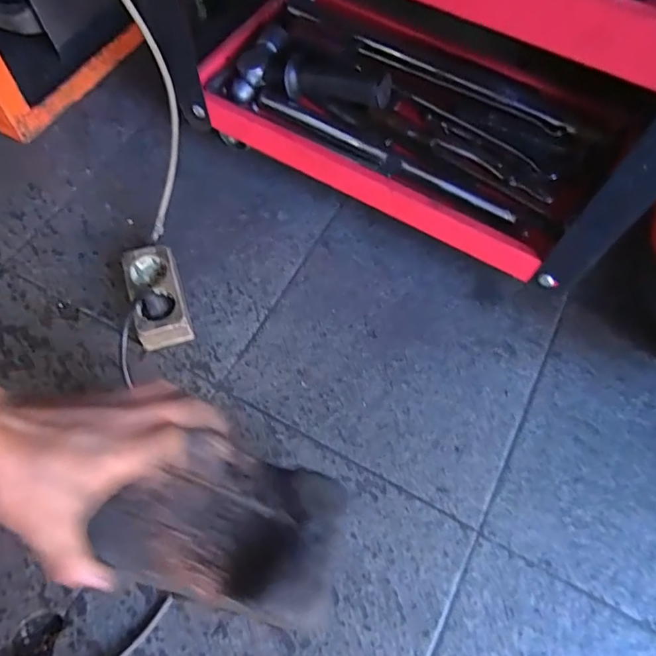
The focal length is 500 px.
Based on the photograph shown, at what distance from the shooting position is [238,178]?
0.649 metres

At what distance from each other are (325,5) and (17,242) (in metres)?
0.497

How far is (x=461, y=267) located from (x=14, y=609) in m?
0.567

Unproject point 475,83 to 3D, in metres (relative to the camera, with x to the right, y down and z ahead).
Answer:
(0.180, -0.298, 0.609)

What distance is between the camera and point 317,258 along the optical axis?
605mm

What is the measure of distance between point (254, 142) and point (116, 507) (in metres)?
0.408

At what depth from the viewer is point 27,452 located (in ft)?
0.981

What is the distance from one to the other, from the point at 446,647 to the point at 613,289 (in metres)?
0.444

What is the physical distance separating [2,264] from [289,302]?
33.2cm

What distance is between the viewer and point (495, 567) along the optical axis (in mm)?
469

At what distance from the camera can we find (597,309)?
596 mm

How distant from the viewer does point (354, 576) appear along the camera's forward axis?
460 millimetres

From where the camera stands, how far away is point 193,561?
0.339 metres

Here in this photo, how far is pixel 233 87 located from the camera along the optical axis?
1.960 ft

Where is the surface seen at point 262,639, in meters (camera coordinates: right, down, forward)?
(-0.057, 0.271, 0.435)

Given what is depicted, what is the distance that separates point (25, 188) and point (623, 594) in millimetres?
791

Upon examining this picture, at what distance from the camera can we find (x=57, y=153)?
0.646 m

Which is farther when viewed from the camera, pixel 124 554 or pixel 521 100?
pixel 521 100

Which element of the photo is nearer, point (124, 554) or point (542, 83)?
point (124, 554)

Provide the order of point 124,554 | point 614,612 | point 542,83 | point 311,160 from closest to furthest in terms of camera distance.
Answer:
point 124,554 → point 614,612 → point 311,160 → point 542,83

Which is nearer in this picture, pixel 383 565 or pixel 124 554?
pixel 124 554

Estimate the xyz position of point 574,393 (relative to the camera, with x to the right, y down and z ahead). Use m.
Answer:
(0.270, 0.071, 0.546)

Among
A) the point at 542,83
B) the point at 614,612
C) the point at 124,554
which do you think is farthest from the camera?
the point at 542,83
